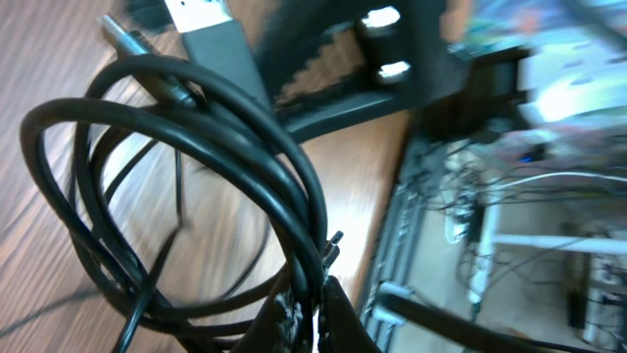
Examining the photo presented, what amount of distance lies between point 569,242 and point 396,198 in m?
1.31

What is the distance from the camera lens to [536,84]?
29.6 cm

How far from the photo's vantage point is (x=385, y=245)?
411mm

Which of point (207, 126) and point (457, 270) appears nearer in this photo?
point (207, 126)

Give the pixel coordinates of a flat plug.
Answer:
(208, 34)

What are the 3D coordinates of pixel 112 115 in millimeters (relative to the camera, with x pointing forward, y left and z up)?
(75, 48, 15)

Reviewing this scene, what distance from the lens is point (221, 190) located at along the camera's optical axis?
356mm

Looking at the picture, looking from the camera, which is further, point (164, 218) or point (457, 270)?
point (457, 270)

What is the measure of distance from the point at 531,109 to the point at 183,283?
0.39 metres

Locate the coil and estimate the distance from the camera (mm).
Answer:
(246, 128), 87 mm

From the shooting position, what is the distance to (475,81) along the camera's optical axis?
33.7 centimetres

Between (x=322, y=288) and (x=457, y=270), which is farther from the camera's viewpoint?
(x=457, y=270)

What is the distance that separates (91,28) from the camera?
1.053 feet

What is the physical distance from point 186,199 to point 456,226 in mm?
1410

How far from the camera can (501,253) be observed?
159.5 centimetres

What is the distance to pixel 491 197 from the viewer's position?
159.2 cm

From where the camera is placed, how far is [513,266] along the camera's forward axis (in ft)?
5.32

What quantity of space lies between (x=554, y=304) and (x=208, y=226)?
2.10m

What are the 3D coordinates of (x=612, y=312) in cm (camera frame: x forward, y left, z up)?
(188.5, -177.9, -80.7)
